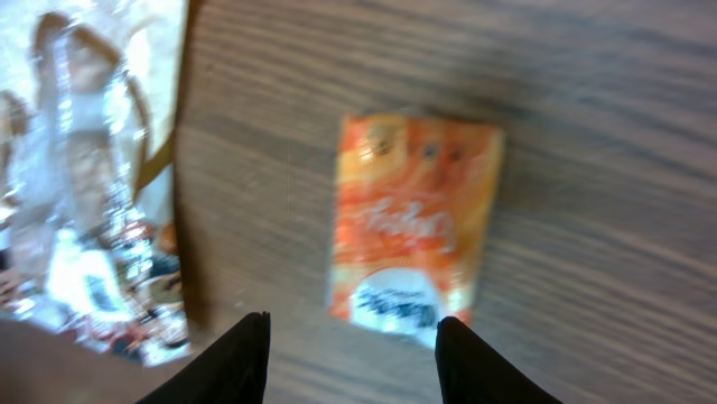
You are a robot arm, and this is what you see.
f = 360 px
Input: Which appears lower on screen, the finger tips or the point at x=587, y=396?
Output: the point at x=587, y=396
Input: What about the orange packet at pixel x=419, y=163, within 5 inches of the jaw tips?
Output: yes
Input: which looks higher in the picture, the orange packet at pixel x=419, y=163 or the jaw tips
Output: the orange packet at pixel x=419, y=163
